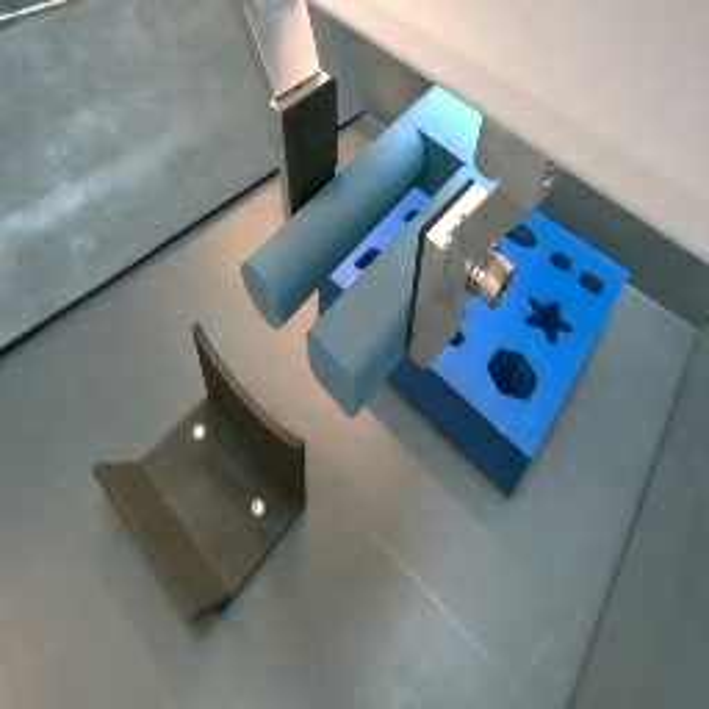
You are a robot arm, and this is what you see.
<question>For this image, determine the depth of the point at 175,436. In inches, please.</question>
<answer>14.5 in</answer>
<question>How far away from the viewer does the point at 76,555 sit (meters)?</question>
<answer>0.322 m</answer>
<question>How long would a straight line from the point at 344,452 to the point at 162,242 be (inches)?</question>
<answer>11.2 in</answer>
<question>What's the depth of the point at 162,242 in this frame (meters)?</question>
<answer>0.487 m</answer>
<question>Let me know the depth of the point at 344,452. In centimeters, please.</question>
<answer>37.9 cm</answer>
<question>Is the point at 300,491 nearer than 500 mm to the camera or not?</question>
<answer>yep</answer>
